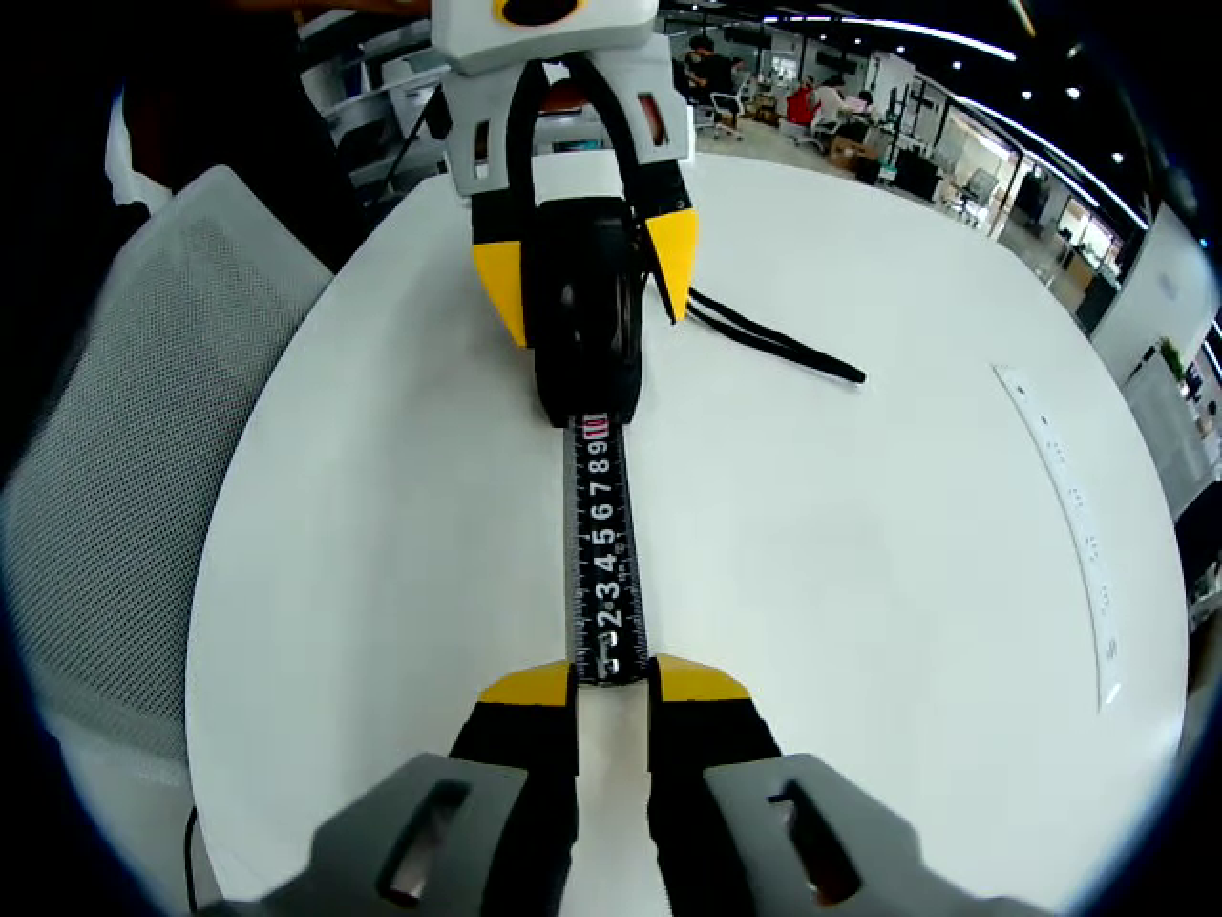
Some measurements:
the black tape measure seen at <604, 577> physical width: 0.9 inches.
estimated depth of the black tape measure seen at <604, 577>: 5.0 inches.
